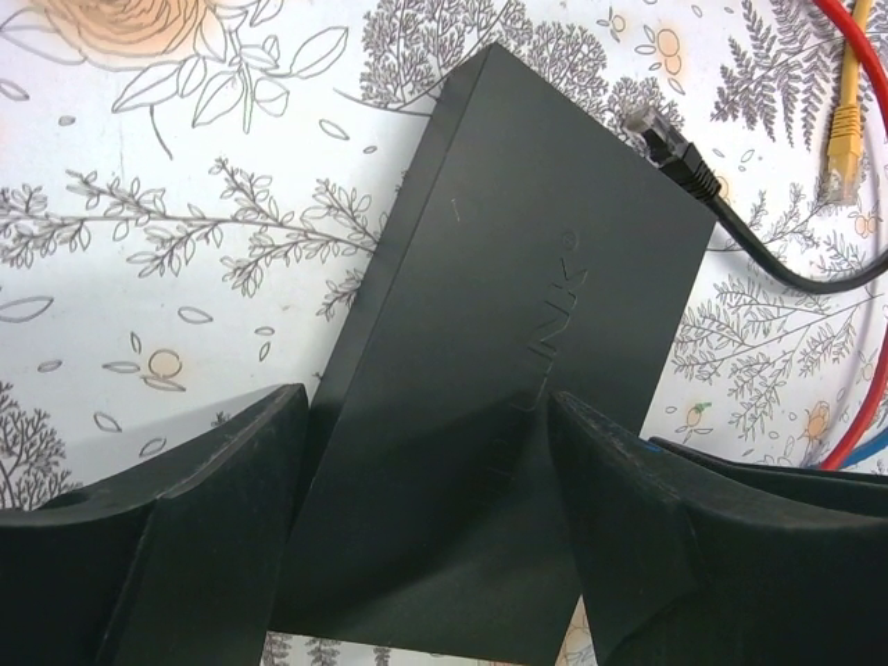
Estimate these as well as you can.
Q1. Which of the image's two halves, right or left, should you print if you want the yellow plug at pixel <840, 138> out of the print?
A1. Left.

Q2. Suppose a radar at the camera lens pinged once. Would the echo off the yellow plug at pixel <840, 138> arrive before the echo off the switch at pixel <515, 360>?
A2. No.

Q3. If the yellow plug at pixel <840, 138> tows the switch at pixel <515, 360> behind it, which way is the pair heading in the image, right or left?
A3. Right.

